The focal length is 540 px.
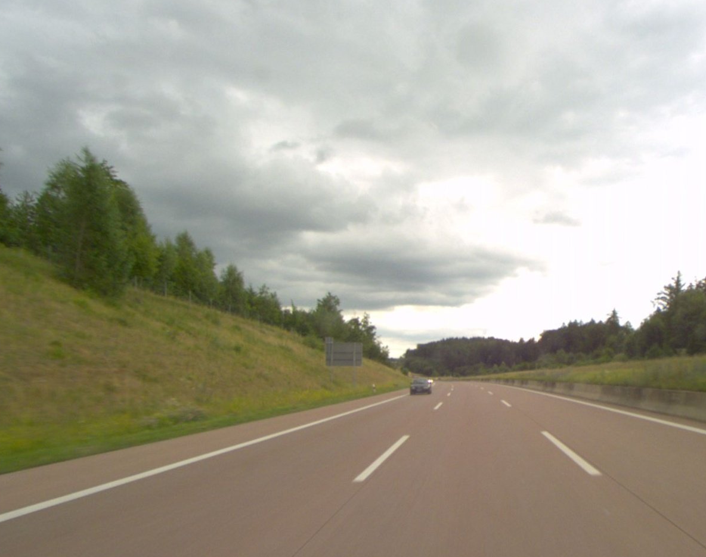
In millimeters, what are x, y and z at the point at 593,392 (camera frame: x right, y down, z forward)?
(12981, 6013, 26665)

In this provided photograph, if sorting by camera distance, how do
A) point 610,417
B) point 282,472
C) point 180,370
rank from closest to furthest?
point 282,472 → point 610,417 → point 180,370

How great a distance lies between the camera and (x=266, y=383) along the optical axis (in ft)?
132

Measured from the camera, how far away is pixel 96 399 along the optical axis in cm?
2246

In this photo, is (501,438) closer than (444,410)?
Yes

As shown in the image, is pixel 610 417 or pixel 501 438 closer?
pixel 501 438

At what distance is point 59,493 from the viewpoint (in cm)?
926

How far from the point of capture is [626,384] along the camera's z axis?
2111 centimetres

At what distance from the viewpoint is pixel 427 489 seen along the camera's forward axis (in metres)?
7.38

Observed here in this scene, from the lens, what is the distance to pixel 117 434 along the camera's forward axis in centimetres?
1845

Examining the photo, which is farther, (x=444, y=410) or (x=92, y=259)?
(x=92, y=259)

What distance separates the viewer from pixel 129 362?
97.6 feet

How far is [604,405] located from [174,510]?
2067 centimetres

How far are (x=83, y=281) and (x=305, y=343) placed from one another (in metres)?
41.3

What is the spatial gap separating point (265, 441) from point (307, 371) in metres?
40.7

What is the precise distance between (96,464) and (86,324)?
2287 centimetres

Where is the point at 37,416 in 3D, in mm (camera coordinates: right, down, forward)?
(-9519, 4537, 19033)

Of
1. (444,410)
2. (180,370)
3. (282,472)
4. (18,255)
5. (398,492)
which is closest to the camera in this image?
(398,492)

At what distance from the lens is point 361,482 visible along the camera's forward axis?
8260 millimetres

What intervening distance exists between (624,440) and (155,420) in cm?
1611

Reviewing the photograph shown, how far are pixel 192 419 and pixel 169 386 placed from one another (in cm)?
657

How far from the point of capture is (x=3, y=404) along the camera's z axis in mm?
18506

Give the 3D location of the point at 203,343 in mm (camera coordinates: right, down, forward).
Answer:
(-10674, 5303, 44289)
